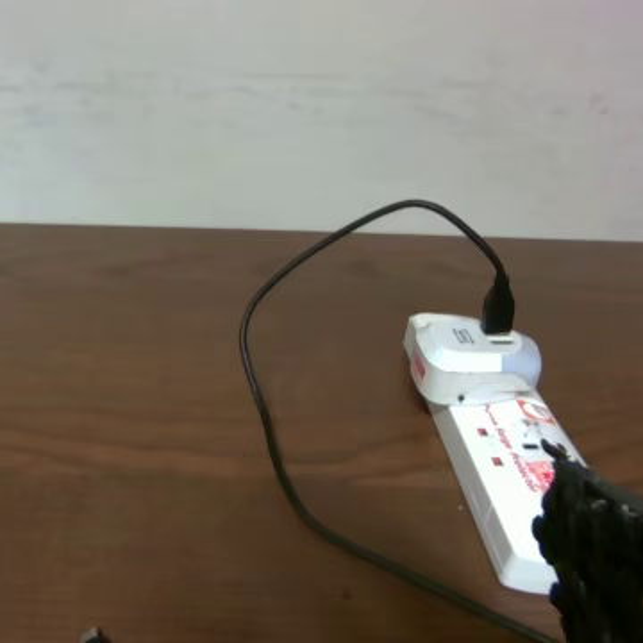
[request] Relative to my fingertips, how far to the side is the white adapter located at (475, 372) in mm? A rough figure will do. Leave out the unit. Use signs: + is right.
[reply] +134
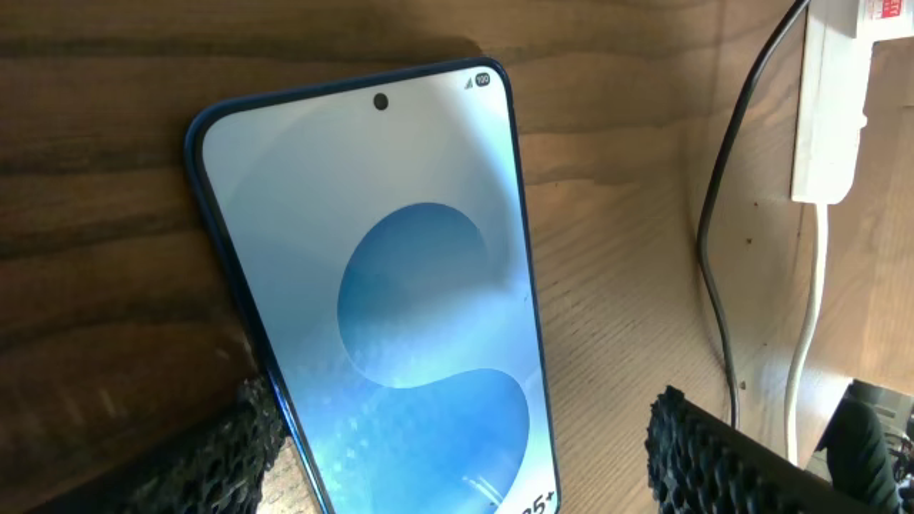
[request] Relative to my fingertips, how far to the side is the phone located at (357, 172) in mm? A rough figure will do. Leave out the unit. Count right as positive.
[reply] -20
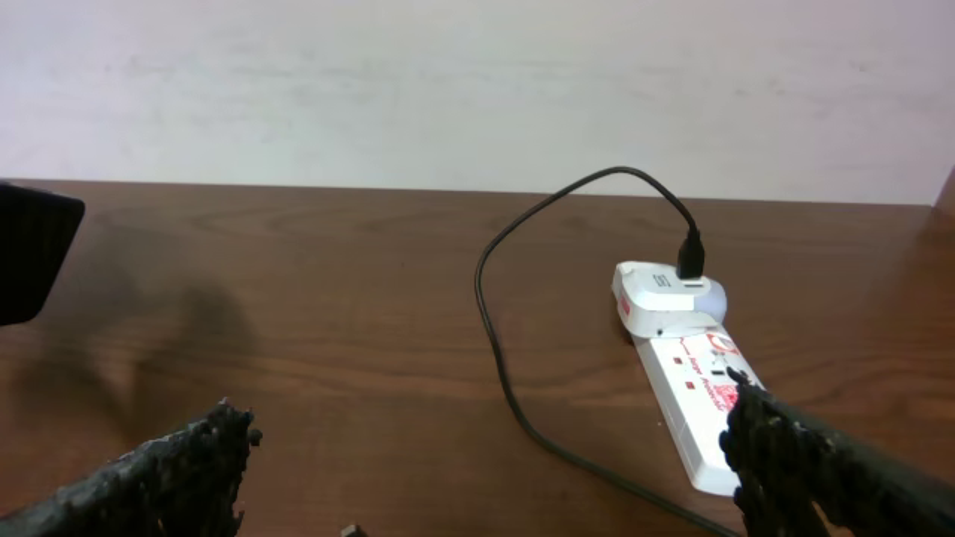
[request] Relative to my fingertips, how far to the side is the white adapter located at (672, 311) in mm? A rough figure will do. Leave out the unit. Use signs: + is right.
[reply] +134
